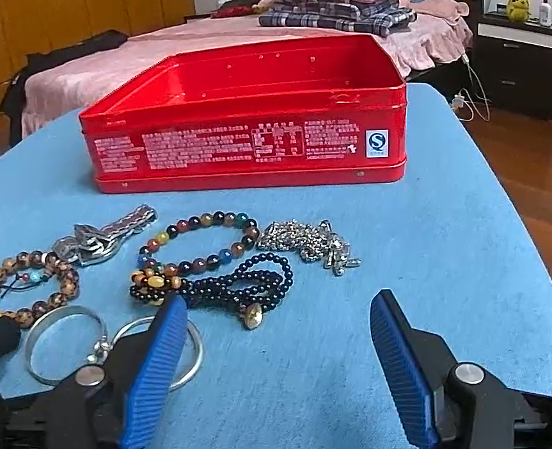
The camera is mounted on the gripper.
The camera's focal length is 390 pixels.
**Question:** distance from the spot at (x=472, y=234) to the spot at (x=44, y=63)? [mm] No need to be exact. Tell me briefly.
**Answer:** About 1923 mm.

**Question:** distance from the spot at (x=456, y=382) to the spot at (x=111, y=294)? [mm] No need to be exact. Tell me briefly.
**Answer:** About 184 mm.

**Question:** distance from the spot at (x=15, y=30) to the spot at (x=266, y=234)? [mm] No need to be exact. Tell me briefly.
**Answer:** About 3308 mm.

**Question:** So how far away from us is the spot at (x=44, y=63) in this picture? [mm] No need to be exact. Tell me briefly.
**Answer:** Estimated at 1504 mm.

